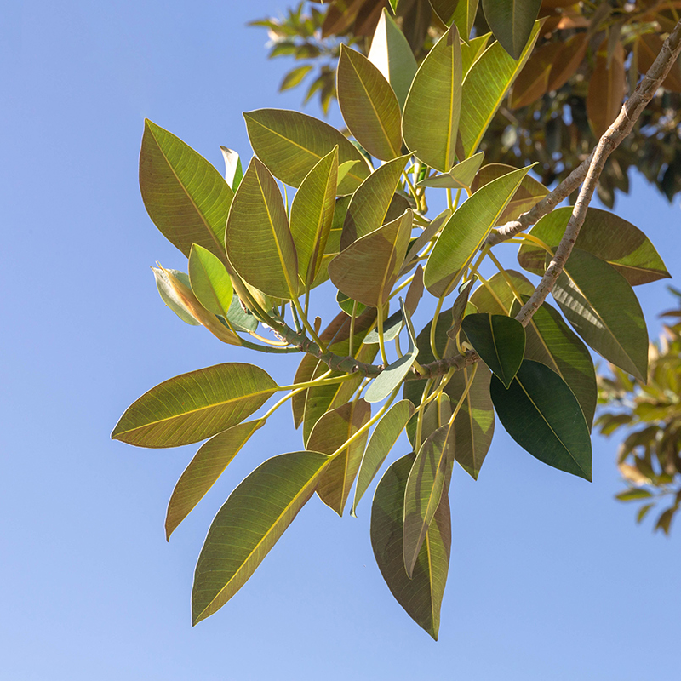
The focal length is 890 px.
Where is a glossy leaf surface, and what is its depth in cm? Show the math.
Position in the image: (195, 405)
Edges: (113, 436), (270, 379)
Apparent span = √((270 - 113)² + (436 - 379)²) = 167 px
Real span ≈ 16.0 cm
Depth = focal length · real span / apparent span = 890 · 16.0 / 167 = 85.3 cm
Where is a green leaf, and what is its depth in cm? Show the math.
Position in the image: (392, 549)
Edges: (390, 466), (432, 638)
Apparent span = √((432 - 390)² + (638 - 466)²) = 177 px
Real span ≈ 18.0 cm
Depth = focal length · real span / apparent span = 890 · 18.0 / 177 = 90.5 cm
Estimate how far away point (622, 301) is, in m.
0.954
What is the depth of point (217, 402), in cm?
86.2
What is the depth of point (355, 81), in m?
0.940
